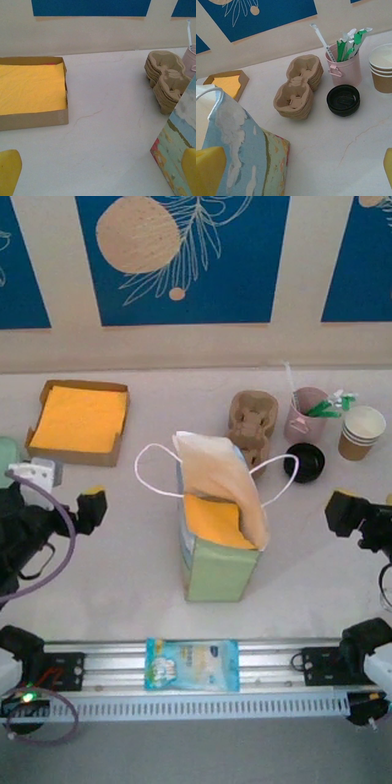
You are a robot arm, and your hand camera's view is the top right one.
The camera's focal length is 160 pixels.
Along the gripper's pointing direction, the pink cup at [347, 67] lies ahead of the fingertips by 35.9 cm.
The approach depth from the fingertips to the paper bag at [241, 139] is about 13.2 cm.
